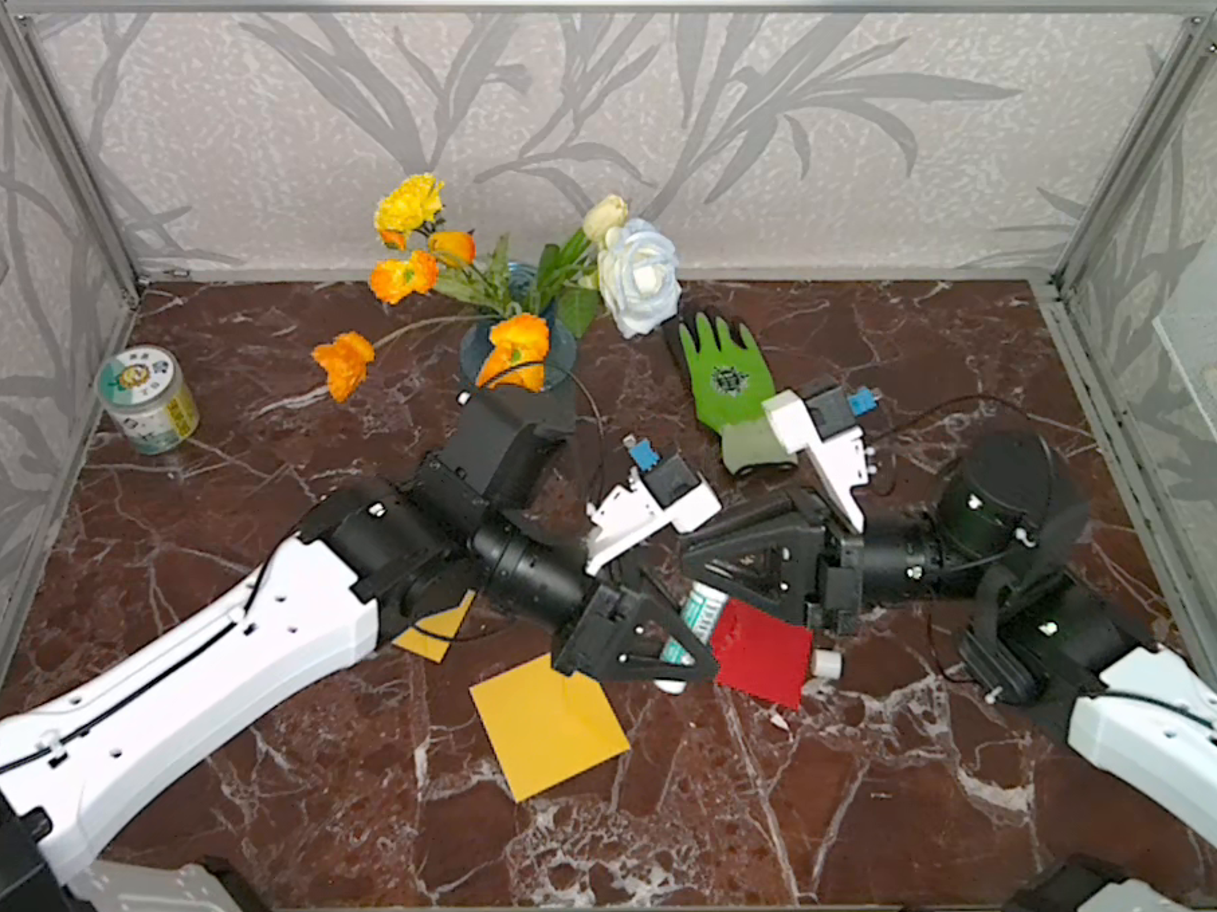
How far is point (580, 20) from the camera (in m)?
1.013
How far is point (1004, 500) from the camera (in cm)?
54.1
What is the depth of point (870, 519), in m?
0.600
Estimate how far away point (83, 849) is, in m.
0.428
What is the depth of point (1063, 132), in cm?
111.9
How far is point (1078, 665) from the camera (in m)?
0.547
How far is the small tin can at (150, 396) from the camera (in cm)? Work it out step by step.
Endpoints: (117, 350), (183, 442)
Real span ≈ 11.9 cm
Span in the image = √((183 − 117)² + (442 − 350)²) = 113 px
Focal length ≈ 990 px
Depth = focal length × real span ÷ span in the image = 990 × 11.9 ÷ 113 = 104.3 cm
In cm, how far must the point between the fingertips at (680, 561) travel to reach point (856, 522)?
11.1
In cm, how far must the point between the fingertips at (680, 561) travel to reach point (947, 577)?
16.1
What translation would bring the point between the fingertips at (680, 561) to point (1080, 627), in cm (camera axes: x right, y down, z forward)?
22.3, 2.6, -5.7
